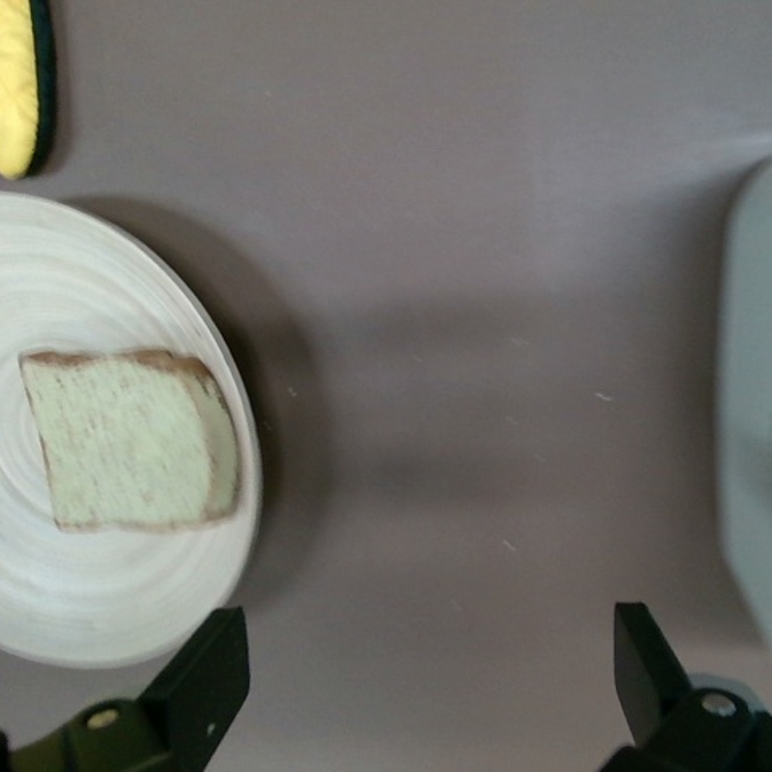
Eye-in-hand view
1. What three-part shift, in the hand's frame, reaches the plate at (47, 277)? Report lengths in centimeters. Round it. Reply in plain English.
24 centimeters to the left, 10 centimeters up and 22 centimeters forward from the fingertips.
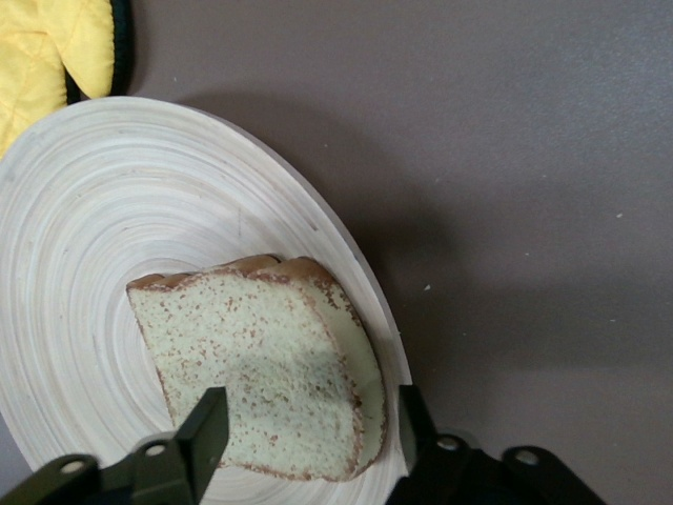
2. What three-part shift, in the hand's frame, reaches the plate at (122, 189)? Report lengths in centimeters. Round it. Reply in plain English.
11 centimeters to the left, 9 centimeters up and 7 centimeters forward from the fingertips.
